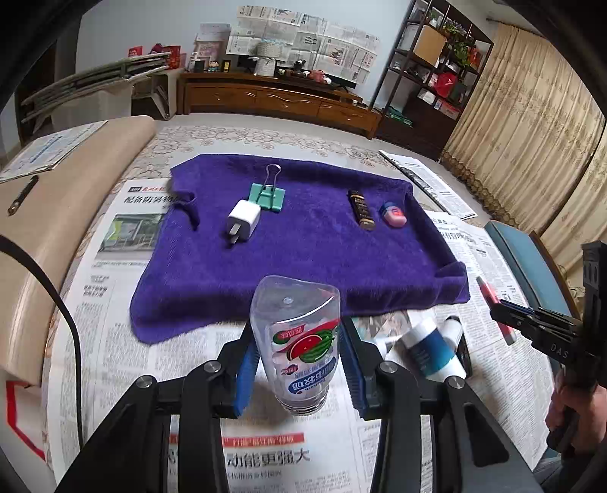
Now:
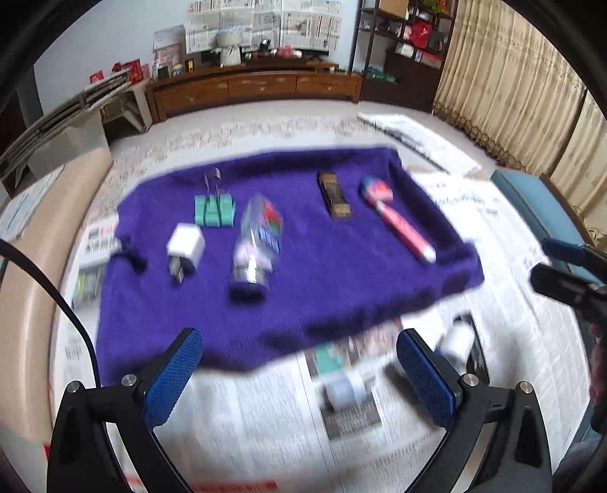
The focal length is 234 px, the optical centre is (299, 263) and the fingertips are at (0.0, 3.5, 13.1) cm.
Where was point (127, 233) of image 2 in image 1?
[190, 192]
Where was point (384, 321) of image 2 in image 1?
[395, 311]
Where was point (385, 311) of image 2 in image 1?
[401, 298]
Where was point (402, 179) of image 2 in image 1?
[415, 209]
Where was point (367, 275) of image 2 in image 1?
[384, 272]
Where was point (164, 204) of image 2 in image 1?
[218, 180]
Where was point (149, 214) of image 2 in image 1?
[204, 184]
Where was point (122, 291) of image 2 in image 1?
[182, 237]
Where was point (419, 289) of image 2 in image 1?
[424, 288]
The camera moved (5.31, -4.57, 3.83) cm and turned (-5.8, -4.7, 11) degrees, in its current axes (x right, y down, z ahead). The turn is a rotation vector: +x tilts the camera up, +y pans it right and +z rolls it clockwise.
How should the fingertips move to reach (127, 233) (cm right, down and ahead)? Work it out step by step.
Same point in image 1: (190, 192)
Lens distortion: too large to triangulate
Depth ≈ 17.2 cm
Right of the camera ≈ -15.9 cm
Down from the camera ≈ -2.8 cm
From the fingertips = (right, down, depth) − fingertips = (-15.9, -2.8, 17.2) − (0.0, 3.5, 13.1) = (-15.9, -6.3, 4.1) cm
Between the fingers? no
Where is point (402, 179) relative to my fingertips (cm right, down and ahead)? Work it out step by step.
Same point in image 1: (415, 209)
Lens distortion: too large to triangulate
Depth ≈ 26.1 cm
Right of the camera ≈ 13.0 cm
Down from the camera ≈ -10.7 cm
From the fingertips = (right, down, depth) − fingertips = (13.0, -10.7, 26.1) − (0.0, 3.5, 13.1) = (13.0, -14.2, 13.0) cm
Between the fingers? no
